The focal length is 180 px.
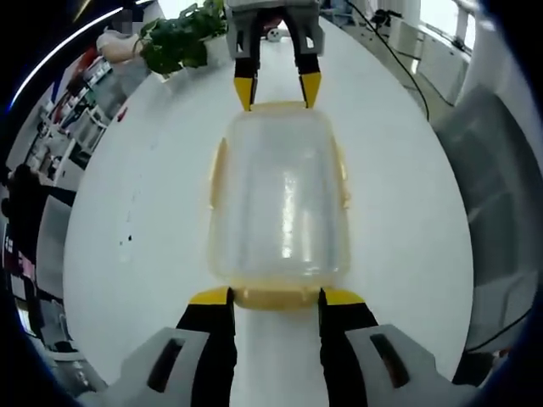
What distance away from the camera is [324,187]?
0.206 meters

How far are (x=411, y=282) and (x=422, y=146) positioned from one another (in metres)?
0.229

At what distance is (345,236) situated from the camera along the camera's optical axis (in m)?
0.189

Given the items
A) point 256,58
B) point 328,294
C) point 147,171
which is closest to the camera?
point 328,294

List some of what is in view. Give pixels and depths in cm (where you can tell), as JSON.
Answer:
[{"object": "white round table", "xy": [407, 237], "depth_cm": 18.5}, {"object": "potted green plant", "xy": [178, 38]}, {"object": "clear plastic food container", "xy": [280, 203]}]

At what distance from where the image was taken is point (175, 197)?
270mm

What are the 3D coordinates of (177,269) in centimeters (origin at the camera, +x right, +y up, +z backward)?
(-14.2, -9.4, -22.2)

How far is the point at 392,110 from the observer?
0.871 ft

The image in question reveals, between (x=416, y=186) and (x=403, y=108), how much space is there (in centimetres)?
19.4

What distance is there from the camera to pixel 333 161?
0.704 feet

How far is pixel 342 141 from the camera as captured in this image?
254 millimetres

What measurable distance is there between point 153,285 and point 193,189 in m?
0.173

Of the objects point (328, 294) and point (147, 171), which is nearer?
point (328, 294)

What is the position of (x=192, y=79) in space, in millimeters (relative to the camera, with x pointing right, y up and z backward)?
(-287, 431, -458)

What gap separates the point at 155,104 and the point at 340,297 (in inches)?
27.47

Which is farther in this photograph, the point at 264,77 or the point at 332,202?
the point at 264,77

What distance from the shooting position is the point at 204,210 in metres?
0.249

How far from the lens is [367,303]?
0.550 feet
